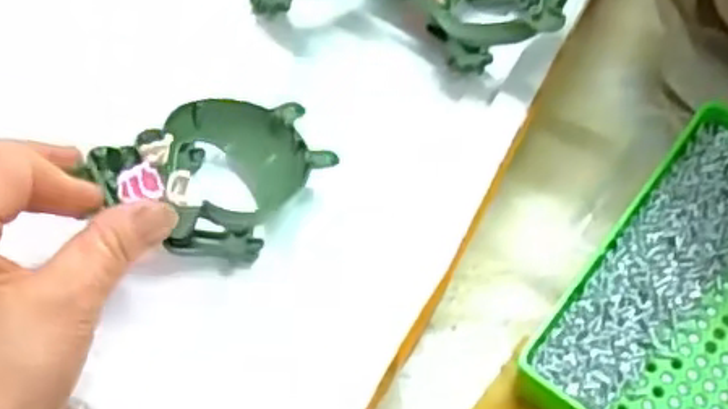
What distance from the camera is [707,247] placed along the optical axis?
1.210ft

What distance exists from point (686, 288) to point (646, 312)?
21 millimetres

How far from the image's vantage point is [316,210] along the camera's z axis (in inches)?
14.84

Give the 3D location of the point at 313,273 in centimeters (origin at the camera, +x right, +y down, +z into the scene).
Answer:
(-2.0, 2.7, 36.1)

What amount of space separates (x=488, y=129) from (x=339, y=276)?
0.088 m

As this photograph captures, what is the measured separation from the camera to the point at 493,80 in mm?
396

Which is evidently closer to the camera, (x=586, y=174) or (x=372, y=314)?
(x=372, y=314)

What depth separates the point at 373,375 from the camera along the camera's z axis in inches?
13.05

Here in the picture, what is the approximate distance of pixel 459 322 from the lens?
14.86 inches

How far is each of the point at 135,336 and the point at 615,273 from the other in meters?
0.186

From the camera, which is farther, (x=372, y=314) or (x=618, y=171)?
(x=618, y=171)

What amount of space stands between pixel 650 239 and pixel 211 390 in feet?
0.591

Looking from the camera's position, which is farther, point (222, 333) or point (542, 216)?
point (542, 216)

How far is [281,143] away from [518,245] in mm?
112

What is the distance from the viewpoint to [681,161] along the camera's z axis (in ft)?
1.235

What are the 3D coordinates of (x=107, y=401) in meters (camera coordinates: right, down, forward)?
(-0.093, 0.071, 0.326)

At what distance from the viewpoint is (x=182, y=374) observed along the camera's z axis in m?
0.337

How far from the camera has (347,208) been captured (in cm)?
37.5

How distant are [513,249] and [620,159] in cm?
6.5

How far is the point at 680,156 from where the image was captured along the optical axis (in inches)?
14.84

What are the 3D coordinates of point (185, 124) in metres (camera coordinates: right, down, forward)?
(-0.072, -0.033, 0.366)
